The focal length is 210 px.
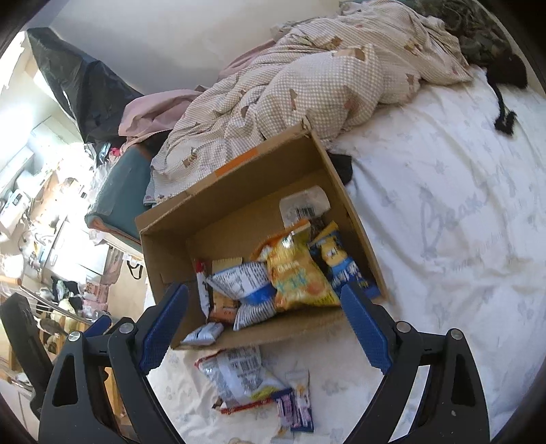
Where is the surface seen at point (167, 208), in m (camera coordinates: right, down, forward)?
(-0.184, -0.035, 0.368)

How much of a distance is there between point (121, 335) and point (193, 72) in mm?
1678

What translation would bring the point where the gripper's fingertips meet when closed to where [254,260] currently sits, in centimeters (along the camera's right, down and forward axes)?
(-1.4, 0.3, 12.4)

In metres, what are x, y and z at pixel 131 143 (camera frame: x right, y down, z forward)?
(-0.615, -0.387, 0.774)

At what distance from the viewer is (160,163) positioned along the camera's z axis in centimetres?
72.0

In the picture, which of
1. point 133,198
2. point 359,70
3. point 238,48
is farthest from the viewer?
point 238,48

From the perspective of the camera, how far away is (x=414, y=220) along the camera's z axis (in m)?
0.227

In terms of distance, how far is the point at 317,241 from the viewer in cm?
23.4

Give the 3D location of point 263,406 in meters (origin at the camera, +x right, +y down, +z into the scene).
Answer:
(-0.001, 0.247, 0.212)

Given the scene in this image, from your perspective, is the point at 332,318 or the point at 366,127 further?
the point at 366,127

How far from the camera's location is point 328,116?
1.107 ft

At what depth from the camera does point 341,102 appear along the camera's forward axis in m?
0.313

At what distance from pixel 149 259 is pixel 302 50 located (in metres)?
0.617

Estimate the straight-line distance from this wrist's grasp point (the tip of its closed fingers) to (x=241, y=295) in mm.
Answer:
139

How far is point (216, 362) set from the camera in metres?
0.229

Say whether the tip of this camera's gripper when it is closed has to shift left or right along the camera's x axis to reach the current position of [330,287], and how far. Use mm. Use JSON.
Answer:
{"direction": "right", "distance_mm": 65}

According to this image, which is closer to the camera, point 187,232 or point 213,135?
point 187,232

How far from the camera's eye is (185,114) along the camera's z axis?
0.623 m

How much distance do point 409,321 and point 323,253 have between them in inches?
5.33

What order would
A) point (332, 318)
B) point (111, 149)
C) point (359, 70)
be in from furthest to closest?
point (111, 149)
point (359, 70)
point (332, 318)

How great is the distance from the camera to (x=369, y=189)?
0.289 m

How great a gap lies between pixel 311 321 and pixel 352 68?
400mm

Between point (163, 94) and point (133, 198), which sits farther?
point (163, 94)

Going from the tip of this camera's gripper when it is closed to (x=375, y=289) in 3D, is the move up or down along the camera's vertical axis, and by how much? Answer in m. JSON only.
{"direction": "down", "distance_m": 0.024}

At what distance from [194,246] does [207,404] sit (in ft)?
0.935

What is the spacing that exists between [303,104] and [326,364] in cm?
42.4

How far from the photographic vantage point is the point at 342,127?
0.379 meters
